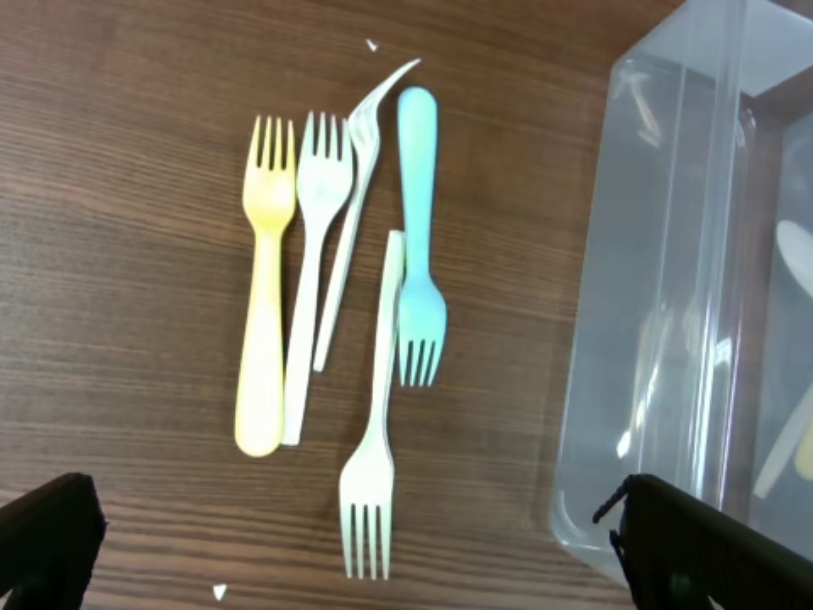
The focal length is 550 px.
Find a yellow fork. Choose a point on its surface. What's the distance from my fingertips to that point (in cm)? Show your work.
Where the fingertips would meet: at (357, 500), depth ≈ 9.5 cm
Yellow fork: at (270, 175), depth ≈ 26.9 cm
Forward = object depth - fingertip depth = 26.9 - 9.5 = 17.4 cm
Right of the fingertips ≈ -4.5 cm
Down from the fingertips ≈ -9.8 cm
Straight-line distance = sqrt(forward^2 + right^2 + down^2) = sqrt(17.4^2 + (-4.5)^2 + (-9.8)^2) = 20.5 cm
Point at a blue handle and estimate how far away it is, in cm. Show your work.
Location: (417, 110)
Opposite edges: (417, 87), (417, 273)
Apparent size = 273 - 87 = 186 px
Physical size ≈ 10.1 cm
Depth = focal length * physical size / apparent size = 550 * 10.1 / 186 = 29.9 cm
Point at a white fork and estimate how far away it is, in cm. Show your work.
Location: (326, 168)
Opposite edges: (302, 424), (330, 115)
Apparent size = sqrt((330 - 302)^2 + (424 - 115)^2) = 310 px
Physical size ≈ 15.8 cm
Depth = focal length * physical size / apparent size = 550 * 15.8 / 310 = 28.0 cm
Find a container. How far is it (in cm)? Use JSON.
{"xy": [752, 141], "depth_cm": 35.8}
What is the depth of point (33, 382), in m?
0.236
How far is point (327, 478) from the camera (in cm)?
26.3
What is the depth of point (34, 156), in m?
0.247
